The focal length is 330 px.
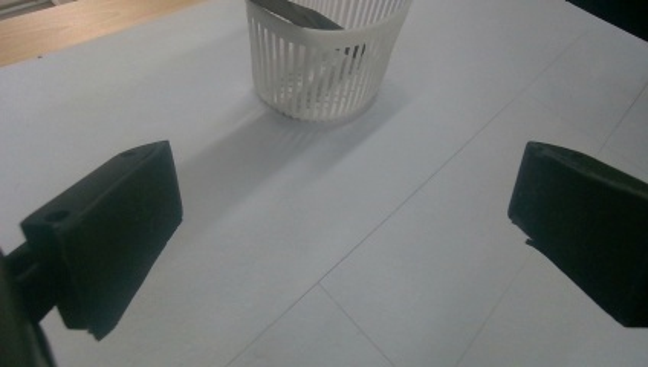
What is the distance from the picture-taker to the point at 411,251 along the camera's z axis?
0.769 ft

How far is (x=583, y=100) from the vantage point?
0.36m

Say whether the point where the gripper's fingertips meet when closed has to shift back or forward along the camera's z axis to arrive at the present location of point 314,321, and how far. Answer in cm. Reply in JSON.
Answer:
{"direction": "forward", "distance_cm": 9.3}

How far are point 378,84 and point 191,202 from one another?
0.18 meters

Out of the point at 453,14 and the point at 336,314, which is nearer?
the point at 336,314

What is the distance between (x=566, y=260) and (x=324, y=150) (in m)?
0.21

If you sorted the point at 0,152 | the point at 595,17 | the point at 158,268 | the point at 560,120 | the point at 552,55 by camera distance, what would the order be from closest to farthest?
1. the point at 158,268
2. the point at 0,152
3. the point at 560,120
4. the point at 552,55
5. the point at 595,17

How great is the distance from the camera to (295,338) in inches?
7.65

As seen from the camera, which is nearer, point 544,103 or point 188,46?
point 188,46

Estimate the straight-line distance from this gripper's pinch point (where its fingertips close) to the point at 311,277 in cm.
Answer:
12.6

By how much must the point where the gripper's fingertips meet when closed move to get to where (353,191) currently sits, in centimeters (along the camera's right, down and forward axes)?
(1.8, 1.1, 14.7)

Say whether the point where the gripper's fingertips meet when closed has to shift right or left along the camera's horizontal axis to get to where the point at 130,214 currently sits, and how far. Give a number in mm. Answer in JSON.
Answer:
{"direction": "left", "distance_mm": 44}

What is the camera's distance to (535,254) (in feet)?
0.81

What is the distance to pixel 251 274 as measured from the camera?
0.690ft

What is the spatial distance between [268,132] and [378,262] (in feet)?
0.44

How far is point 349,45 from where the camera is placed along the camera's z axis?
212mm

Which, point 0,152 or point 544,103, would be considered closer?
point 0,152

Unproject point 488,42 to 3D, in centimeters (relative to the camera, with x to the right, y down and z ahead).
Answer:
(19.5, -16.8, 39.1)

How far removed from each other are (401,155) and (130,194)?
238 mm

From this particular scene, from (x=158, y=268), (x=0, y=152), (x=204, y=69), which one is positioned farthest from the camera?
(x=204, y=69)

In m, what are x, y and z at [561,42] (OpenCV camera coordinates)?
(0.300, -0.179, 0.416)

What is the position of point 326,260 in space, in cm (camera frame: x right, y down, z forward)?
(0.1, 5.1, 22.2)

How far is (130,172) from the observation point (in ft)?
0.22

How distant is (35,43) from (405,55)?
0.37 m

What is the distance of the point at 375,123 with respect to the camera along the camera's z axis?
0.29 meters

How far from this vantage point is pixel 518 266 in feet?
0.79

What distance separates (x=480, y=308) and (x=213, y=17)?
1.179ft
